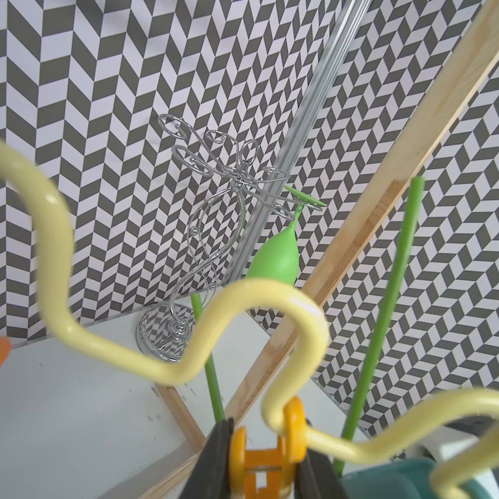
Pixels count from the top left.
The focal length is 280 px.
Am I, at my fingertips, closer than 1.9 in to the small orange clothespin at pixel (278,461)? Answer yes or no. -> yes
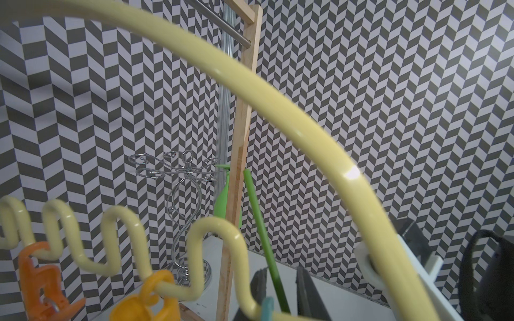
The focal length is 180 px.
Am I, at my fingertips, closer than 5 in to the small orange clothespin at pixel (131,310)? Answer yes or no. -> yes
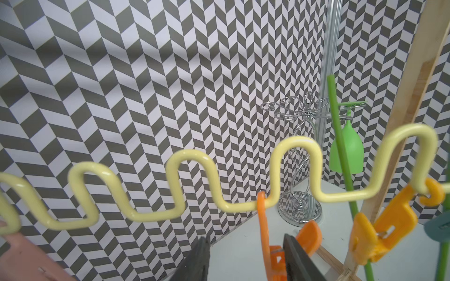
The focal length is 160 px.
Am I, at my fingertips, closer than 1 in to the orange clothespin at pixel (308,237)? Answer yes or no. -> no
